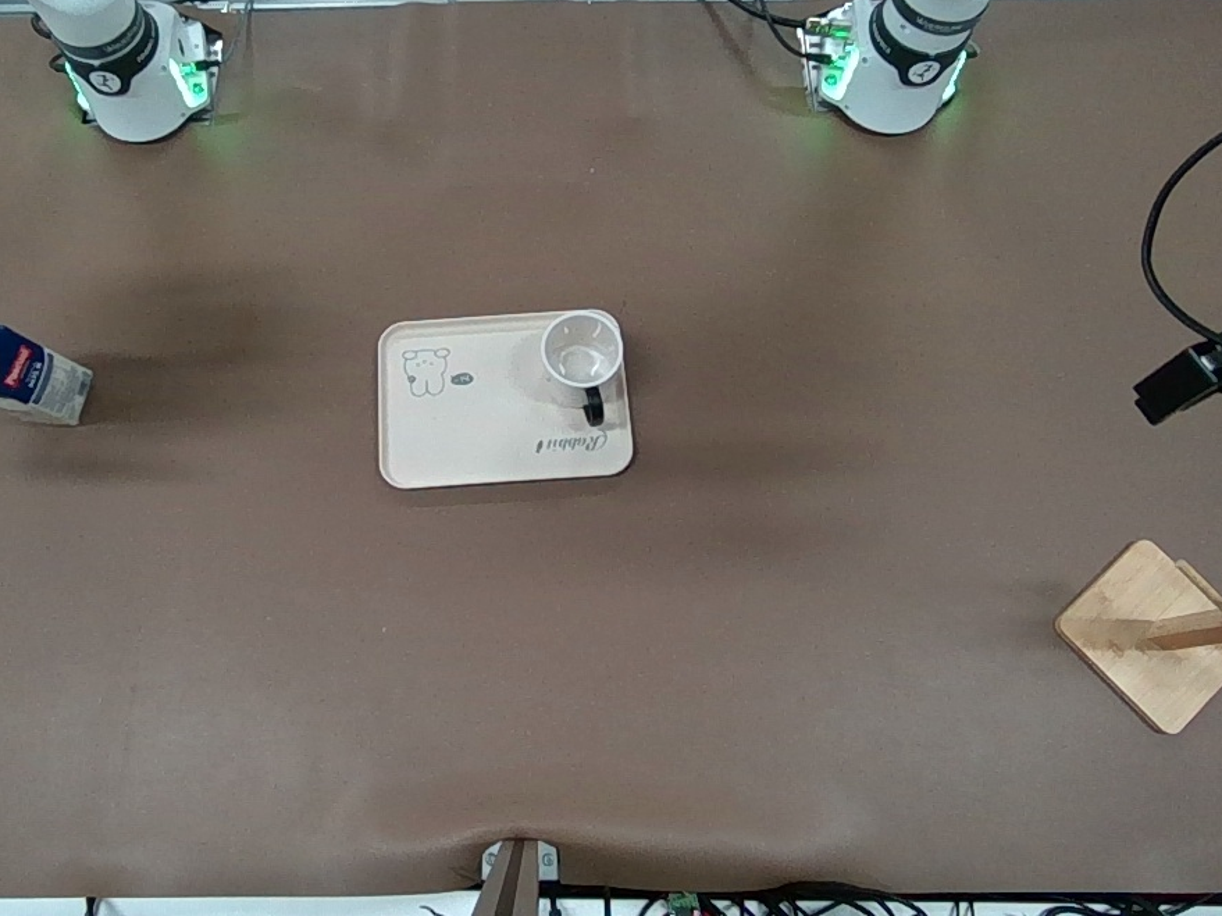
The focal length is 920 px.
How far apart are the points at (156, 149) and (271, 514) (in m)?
0.566
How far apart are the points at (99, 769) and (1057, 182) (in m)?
1.398
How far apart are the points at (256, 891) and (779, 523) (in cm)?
69.8
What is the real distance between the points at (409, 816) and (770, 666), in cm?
42.4
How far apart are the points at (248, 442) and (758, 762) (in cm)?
69.5
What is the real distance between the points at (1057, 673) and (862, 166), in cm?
67.9
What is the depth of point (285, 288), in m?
1.203
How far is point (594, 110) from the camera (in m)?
1.276
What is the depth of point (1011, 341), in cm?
115.6
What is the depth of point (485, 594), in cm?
105.7
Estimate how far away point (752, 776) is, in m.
0.979
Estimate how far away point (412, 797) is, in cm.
97.6
